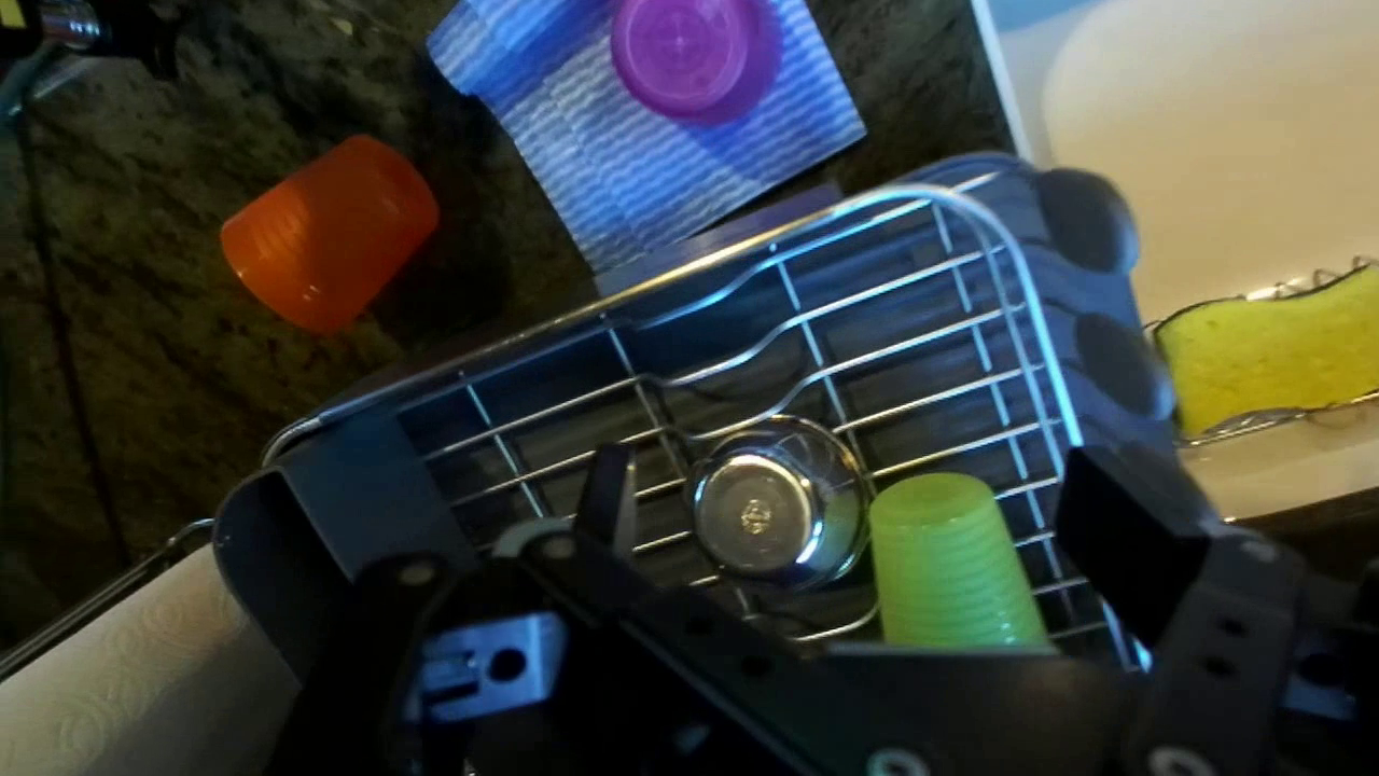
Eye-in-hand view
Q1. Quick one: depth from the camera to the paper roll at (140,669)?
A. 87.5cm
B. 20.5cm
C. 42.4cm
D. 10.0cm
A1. C

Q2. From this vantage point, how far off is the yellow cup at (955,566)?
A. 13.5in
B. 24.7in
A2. A

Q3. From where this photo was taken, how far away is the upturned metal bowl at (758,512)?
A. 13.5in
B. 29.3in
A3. A

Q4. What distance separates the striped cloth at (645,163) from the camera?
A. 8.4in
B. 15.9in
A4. B

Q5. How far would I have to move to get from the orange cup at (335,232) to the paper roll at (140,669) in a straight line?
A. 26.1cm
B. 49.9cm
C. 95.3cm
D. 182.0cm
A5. A

